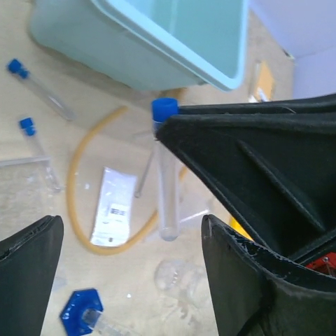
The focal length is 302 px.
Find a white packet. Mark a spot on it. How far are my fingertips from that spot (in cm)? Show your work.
Where the fingertips would meet: at (130, 222), depth: about 14.8 cm
White packet: at (115, 207), depth: about 38.8 cm
Ahead = object depth - fingertip depth = 38.8 - 14.8 = 24.0 cm
Right of the fingertips: about -3.3 cm
Down from the fingertips: about 2.1 cm
Straight-line distance = sqrt(ahead^2 + right^2 + down^2) = sqrt(24.0^2 + (-3.3)^2 + 2.1^2) = 24.3 cm
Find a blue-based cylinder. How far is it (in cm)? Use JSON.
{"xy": [84, 315], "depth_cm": 34.8}
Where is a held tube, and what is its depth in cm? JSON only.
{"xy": [166, 174], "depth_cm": 17.7}
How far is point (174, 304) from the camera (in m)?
0.474
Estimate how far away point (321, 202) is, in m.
0.121
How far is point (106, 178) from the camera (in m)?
0.379
